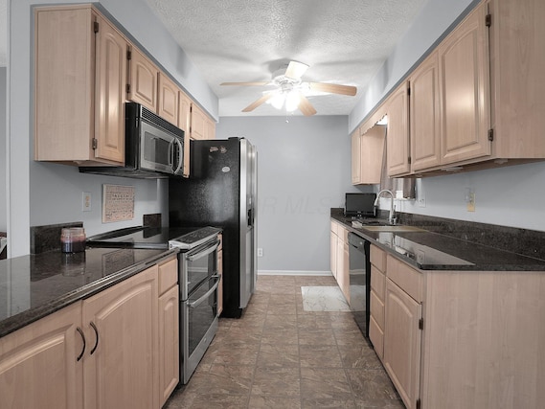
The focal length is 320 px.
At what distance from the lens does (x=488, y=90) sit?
1494mm

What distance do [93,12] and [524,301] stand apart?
249 cm

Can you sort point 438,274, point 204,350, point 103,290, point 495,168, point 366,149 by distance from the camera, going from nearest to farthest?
point 103,290, point 438,274, point 495,168, point 204,350, point 366,149

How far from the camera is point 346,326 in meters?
2.92

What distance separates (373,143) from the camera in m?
4.17

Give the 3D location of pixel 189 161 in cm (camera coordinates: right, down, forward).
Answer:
(-78, -40, 300)

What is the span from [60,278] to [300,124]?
4.21 meters

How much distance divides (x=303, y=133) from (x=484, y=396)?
4004mm

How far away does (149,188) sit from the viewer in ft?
9.40

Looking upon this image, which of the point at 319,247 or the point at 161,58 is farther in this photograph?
the point at 319,247

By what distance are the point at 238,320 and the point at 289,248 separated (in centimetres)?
202

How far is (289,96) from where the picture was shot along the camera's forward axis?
3206mm

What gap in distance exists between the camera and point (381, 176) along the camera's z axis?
4.10 metres

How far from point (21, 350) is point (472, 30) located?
2190 millimetres

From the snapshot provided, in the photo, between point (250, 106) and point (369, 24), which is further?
point (250, 106)

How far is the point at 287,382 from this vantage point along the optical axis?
204 cm

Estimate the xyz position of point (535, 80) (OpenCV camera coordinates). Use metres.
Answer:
(1.17, -0.55, 1.44)

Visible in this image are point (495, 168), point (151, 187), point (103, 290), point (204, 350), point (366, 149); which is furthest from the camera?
point (366, 149)

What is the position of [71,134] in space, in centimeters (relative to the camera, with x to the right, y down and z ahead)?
(-103, -36, 164)

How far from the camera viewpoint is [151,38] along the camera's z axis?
2.25 meters

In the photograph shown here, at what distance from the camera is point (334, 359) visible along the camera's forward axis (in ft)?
7.61

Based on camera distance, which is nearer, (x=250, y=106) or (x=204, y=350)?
(x=204, y=350)

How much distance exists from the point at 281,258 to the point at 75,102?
3752 millimetres
